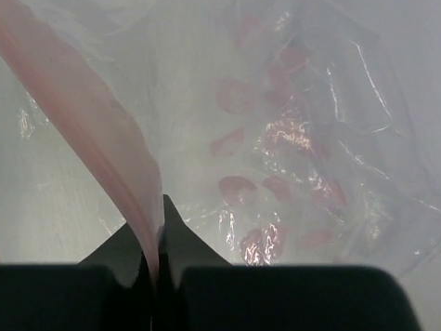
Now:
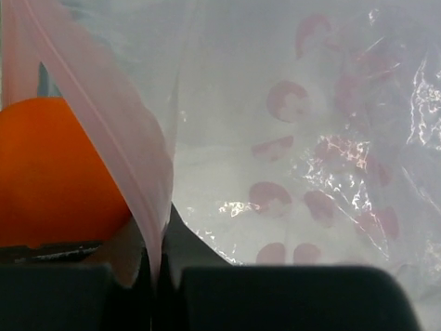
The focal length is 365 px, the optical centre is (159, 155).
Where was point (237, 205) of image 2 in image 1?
hidden
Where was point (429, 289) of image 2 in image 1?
hidden
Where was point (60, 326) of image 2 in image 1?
on the gripper
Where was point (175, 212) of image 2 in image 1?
on the gripper
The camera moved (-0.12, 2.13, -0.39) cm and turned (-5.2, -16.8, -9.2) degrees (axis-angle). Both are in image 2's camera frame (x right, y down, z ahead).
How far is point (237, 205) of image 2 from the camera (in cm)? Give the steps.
Match in image 1: hidden, so can't triangulate
Depth ≈ 28.9 cm
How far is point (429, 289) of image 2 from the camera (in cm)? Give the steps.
Match in image 1: hidden, so can't triangulate
Depth ≈ 27.3 cm
